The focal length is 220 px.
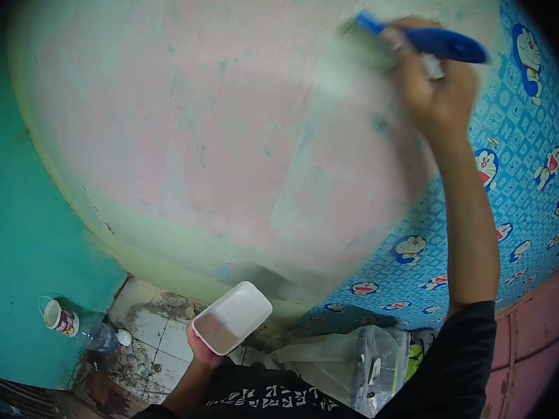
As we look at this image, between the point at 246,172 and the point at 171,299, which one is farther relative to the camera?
the point at 171,299

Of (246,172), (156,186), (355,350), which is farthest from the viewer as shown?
(355,350)

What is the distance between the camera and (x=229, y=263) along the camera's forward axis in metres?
0.701

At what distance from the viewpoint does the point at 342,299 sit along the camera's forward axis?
74.3cm

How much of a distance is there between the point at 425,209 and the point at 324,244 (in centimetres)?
25.2

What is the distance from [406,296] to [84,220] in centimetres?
157.1

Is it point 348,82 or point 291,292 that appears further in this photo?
point 291,292

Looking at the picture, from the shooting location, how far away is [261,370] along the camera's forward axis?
1.199 meters

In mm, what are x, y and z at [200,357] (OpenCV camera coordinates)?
(-177, 343, 386)

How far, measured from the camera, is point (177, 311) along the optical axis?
4.334 feet

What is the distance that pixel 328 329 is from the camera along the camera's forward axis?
3.930 ft

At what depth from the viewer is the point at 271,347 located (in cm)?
125.3

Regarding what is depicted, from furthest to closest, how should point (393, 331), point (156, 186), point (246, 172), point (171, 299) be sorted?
point (171, 299)
point (393, 331)
point (156, 186)
point (246, 172)

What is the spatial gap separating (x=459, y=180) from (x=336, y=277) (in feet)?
1.736

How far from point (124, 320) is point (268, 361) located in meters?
1.122

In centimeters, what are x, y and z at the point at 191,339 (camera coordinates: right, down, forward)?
(-19.9, 30.1, 39.8)

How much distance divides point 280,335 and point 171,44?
61.14 inches

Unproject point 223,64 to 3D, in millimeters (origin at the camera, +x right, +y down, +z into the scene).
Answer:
(-72, -200, 239)

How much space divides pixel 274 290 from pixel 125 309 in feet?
4.277

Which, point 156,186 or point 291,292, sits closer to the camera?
point 156,186

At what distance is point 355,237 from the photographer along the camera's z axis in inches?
18.00

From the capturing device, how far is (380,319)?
856 mm

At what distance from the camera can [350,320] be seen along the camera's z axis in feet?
3.085
